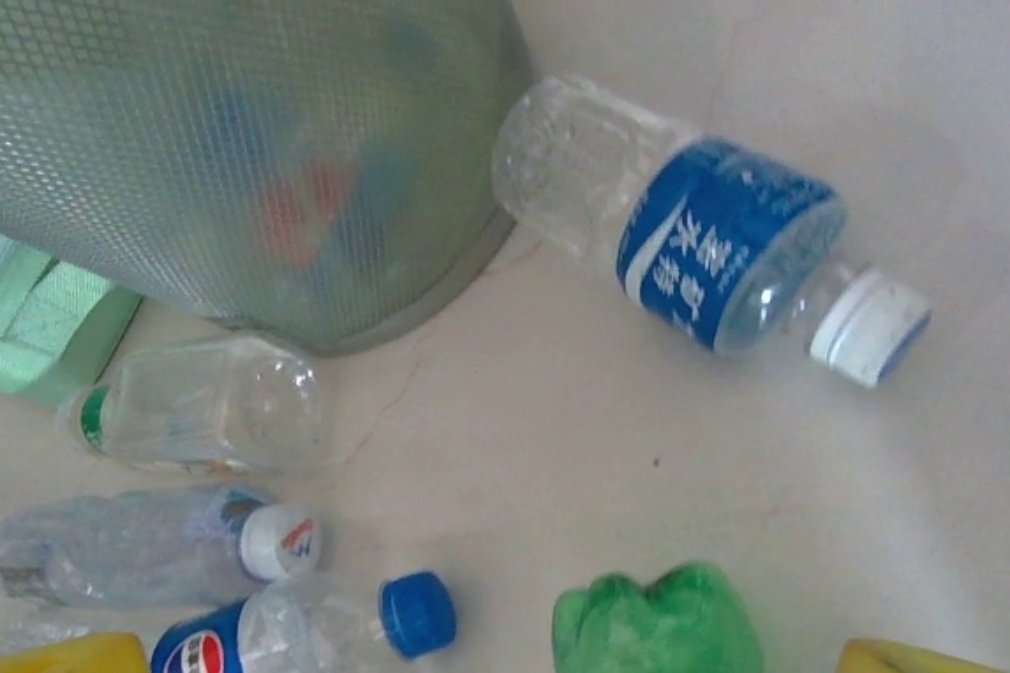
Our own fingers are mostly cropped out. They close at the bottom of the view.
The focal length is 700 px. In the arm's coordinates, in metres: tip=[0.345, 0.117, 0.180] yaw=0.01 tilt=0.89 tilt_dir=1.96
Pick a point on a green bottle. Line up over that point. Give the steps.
Green bottle: pixel (658, 661)
Going straight down, the gripper lands at: (660, 670)
Error right in the image ≈ 0.000 m
Error up in the image ≈ 0.002 m
Image right, in the arm's axes = (cos(yaw), sin(yaw)) = (cos(0.01), sin(0.01)) = (1.000, 0.010)
Image up, in the arm's axes = (-sin(yaw), cos(yaw)) = (-0.010, 1.000)
Move = error right × image right + error up × image up = 0.000 × (1.000, 0.010) + 0.002 × (-0.010, 1.000) = (0.000, 0.002) m
Goal = tip + move = (0.345, 0.117) + (0.000, 0.002) = (0.345, 0.119) m
Distance to move = √(0.000² + 0.002²) = 0.002 m
Already lined up (within 0.02 m)? 0.002 < 0.02, so yes
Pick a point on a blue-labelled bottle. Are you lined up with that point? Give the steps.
Blue-labelled bottle: pixel (714, 233)
Going straight down, the gripper lands at: (660, 670)
Error right in the image ≈ 0.029 m
Error up in the image ≈ 0.127 m
Image right, in the arm's axes = (cos(yaw), sin(yaw)) = (cos(0.01), sin(0.01)) = (1.000, 0.010)
Image up, in the arm's axes = (-sin(yaw), cos(yaw)) = (-0.010, 1.000)
Move = error right × image right + error up × image up = 0.029 × (1.000, 0.010) + 0.127 × (-0.010, 1.000) = (0.028, 0.127) m
Goal = tip + move = (0.345, 0.117) + (0.028, 0.127) = (0.373, 0.244) m
Distance to move = √(0.028² + 0.127²) = 0.130 m
Lined up (within 0.02 m)? 0.130 ≥ 0.02, so no
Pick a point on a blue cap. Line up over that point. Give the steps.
Blue cap: pixel (416, 606)
Going straight down, the gripper lands at: (660, 670)
Error right in the image ≈ -0.092 m
Error up in the image ≈ 0.022 m
Image right, in the arm's axes = (cos(yaw), sin(yaw)) = (cos(0.01), sin(0.01)) = (1.000, 0.010)
Image up, in the arm's axes = (-sin(yaw), cos(yaw)) = (-0.010, 1.000)
Move = error right × image right + error up × image up = -0.092 × (1.000, 0.010) + 0.022 × (-0.010, 1.000) = (-0.092, 0.021) m
Goal = tip + move = (0.345, 0.117) + (-0.092, 0.021) = (0.253, 0.138) m
Distance to move = √((-0.092)² + 0.021²) = 0.094 m
Already lined up (within 0.02 m)? 0.094 ≥ 0.02, so no
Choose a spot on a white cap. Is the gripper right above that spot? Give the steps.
White cap: pixel (878, 318)
Going straight down, the gripper lands at: (660, 670)
Error right in the image ≈ 0.070 m
Error up in the image ≈ 0.096 m
Image right, in the arm's axes = (cos(yaw), sin(yaw)) = (cos(0.01), sin(0.01)) = (1.000, 0.010)
Image up, in the arm's axes = (-sin(yaw), cos(yaw)) = (-0.010, 1.000)
Move = error right × image right + error up × image up = 0.070 × (1.000, 0.010) + 0.096 × (-0.010, 1.000) = (0.069, 0.097) m
Goal = tip + move = (0.345, 0.117) + (0.069, 0.097) = (0.414, 0.214) m
Distance to move = √(0.069² + 0.097²) = 0.119 m
Lined up (within 0.02 m)? 0.119 ≥ 0.02, so no
